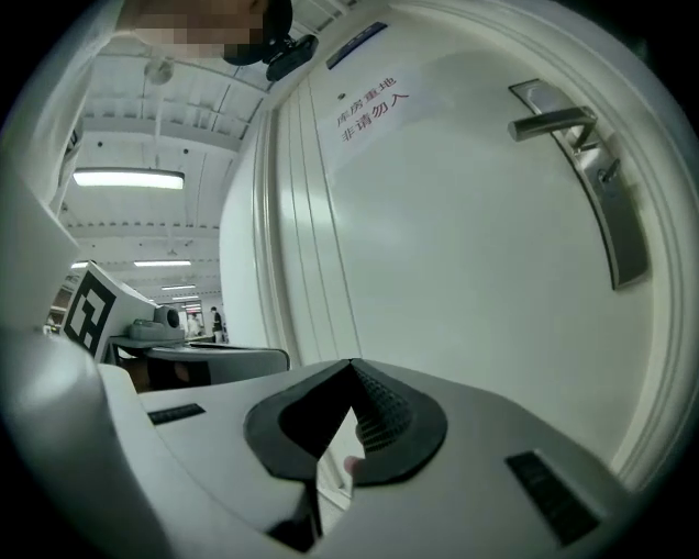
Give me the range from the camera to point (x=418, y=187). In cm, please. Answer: 23.5
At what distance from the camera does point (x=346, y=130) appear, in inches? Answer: 13.0
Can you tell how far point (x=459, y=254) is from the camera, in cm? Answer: 20.3
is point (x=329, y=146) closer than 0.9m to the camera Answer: yes
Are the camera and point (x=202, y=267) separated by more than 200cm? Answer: yes
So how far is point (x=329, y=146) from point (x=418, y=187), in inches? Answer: 11.8
